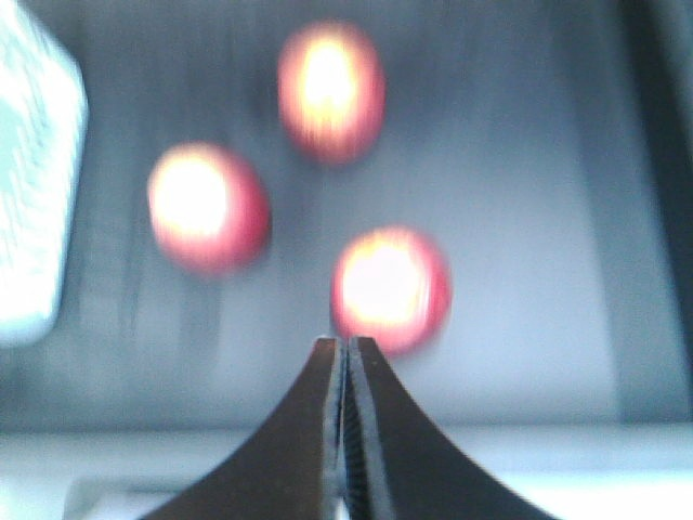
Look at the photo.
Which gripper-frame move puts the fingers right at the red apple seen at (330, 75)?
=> Left 0.4 inches, up 1.8 inches and forward 11.1 inches.
